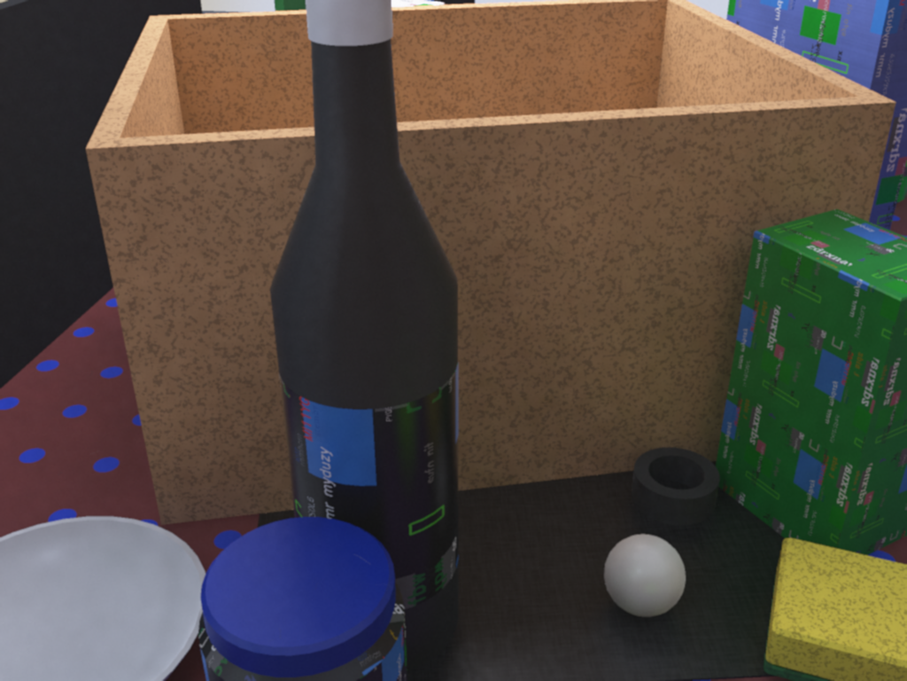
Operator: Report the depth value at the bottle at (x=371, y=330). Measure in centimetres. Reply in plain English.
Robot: Measured from the camera, the bottle at (x=371, y=330) is 35.7 centimeters away.
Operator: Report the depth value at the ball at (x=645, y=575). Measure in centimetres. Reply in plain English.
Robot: Measured from the camera, the ball at (x=645, y=575) is 45.8 centimeters away.
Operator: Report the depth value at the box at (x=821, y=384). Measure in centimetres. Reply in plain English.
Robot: Measured from the camera, the box at (x=821, y=384) is 47.7 centimeters away.
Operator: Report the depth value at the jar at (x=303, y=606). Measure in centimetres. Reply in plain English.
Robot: Measured from the camera, the jar at (x=303, y=606) is 34.9 centimeters away.
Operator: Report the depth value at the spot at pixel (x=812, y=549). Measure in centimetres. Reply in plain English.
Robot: Measured from the camera, the spot at pixel (x=812, y=549) is 48.0 centimeters away.
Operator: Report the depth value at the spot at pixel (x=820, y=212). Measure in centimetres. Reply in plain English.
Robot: Measured from the camera, the spot at pixel (x=820, y=212) is 51.6 centimeters away.
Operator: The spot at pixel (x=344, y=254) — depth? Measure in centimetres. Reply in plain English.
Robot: As far as I can tell, the spot at pixel (x=344, y=254) is 35.3 centimeters from the camera.
